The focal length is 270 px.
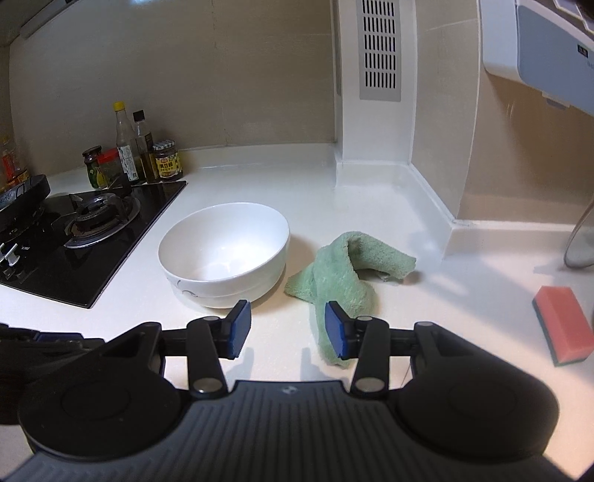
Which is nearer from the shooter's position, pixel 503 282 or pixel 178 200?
pixel 503 282

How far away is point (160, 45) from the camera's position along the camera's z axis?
511 mm

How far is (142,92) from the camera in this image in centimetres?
58.5

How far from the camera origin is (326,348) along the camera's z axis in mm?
238

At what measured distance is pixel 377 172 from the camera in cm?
52.7

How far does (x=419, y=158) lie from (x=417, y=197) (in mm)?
80

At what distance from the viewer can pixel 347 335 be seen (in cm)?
9.7

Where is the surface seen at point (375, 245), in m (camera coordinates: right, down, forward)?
(0.094, 0.007, 0.285)

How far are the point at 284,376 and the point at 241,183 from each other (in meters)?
0.448

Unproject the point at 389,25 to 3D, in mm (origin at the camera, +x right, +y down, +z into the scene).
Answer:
(185, -386, 360)

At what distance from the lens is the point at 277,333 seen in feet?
0.916

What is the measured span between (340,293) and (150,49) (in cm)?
71.8

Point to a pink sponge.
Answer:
(563, 324)

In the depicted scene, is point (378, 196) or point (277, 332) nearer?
point (277, 332)

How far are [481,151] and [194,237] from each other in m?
0.389

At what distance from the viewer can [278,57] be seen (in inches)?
20.96

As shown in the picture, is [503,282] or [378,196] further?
[378,196]

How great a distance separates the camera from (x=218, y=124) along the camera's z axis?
638mm
